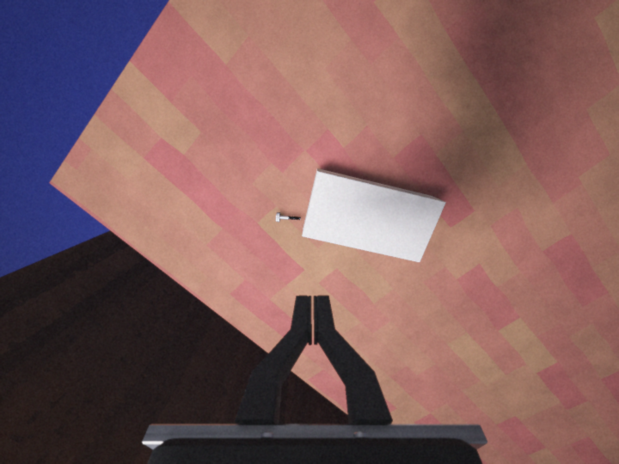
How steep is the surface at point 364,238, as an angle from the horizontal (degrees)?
0°
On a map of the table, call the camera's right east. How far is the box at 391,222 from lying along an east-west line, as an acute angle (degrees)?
13°
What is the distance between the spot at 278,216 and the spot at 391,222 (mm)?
159 mm
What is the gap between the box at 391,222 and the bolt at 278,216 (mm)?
7 mm
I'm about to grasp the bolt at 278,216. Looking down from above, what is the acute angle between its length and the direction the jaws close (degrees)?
4°
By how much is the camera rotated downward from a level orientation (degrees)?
70°
